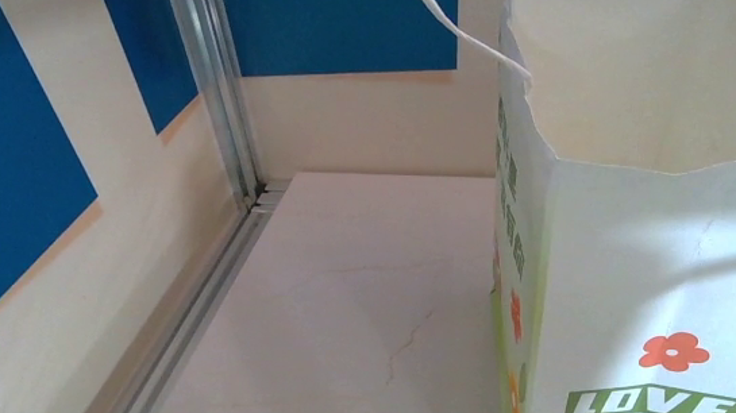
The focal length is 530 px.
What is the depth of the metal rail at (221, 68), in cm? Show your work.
Actual size ≈ 5.4 cm
Edges: (194, 77), (237, 64)
Apparent size = sqrt((237 - 194)^2 + (77 - 64)^2) = 45 px
Distance = focal length * actual size / apparent size = 530 * 5.4 / 45 = 63.6 cm
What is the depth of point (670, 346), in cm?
22.2
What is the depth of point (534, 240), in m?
0.203
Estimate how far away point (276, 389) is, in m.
0.441
